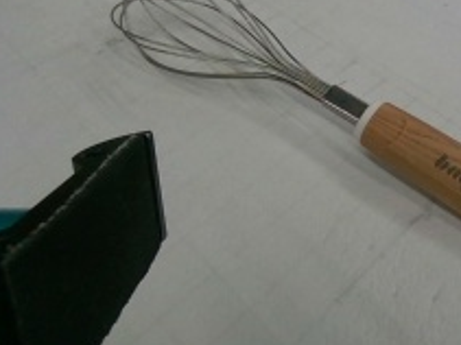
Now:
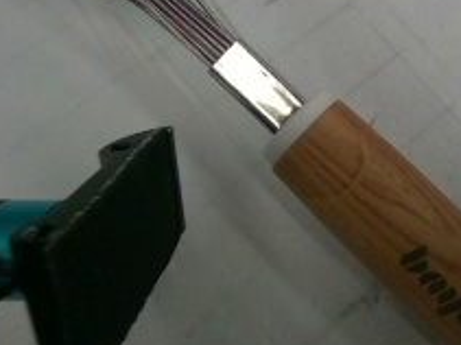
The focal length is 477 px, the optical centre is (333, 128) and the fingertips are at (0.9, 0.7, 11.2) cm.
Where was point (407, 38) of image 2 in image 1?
[419, 91]
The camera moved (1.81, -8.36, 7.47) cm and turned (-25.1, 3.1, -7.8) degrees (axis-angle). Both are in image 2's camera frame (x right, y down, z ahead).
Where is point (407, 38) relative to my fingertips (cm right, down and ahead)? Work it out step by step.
Same point in image 1: (419, 91)
Lens distortion: small
Corrected for the turn = (419, 91) rotated by (25.1, -3.1, 7.8) degrees = (423, -127)
Shift in y = -127 - 38 = -165 px
Pixels from centre = -127 - 128 = -255 px
Depth = (focal length · move down - pixels from centre · move ahead) / shift = (477 · (-8.36) - (-255) · 7.47) / (-165) = (-3987.72 - (-1904.85)) / (-165) = -2082.87 / (-165) = 12.6 cm
Right of the camera = (x - centre x) · depth / focal length = (407 - 333) · 12.6 / 477 = 2.0 cm
Down from the camera = (y - centre y) · depth / focal length = (38 - 128) · 12.6 / 477 = -2.4 cm
From the fingertips = (right, down, depth) - fingertips = (2.0, -2.4, 12.6) - (0.9, 0.7, 11.2) = (1.1, -3.1, 1.4) cm
If I closed now, would that point be between the fingertips? no
